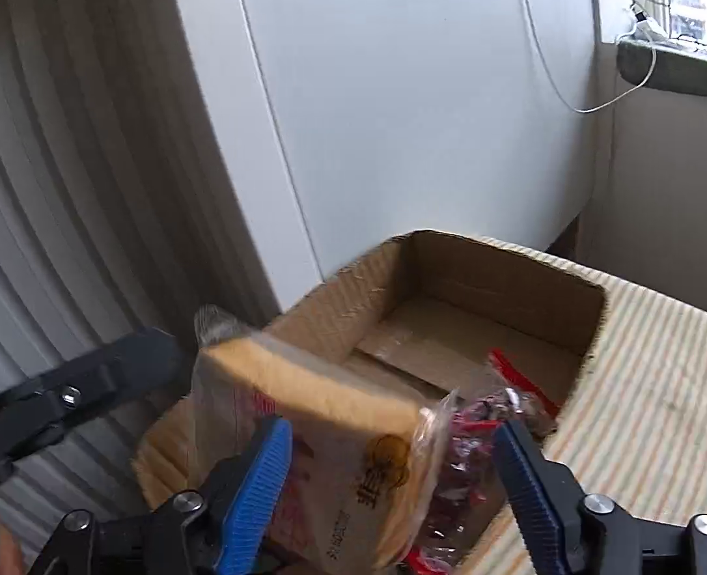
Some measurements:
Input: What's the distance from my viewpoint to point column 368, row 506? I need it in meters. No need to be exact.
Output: Around 0.11 m.
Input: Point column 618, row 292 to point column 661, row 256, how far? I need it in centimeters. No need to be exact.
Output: Around 47 cm.
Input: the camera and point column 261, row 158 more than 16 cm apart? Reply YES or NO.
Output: YES.
